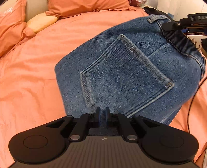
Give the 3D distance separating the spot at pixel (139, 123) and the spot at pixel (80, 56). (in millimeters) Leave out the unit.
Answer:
141
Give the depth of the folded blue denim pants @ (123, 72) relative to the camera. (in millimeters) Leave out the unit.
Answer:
140
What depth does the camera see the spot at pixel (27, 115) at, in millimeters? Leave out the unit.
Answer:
179
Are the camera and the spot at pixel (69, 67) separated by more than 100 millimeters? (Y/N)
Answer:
Y
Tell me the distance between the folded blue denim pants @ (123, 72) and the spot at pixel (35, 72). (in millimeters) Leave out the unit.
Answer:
276
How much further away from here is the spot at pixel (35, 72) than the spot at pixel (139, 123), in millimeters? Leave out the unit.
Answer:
167
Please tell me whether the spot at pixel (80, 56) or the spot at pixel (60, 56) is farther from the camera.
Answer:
spot at pixel (60, 56)
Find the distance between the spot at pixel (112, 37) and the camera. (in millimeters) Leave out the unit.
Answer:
143
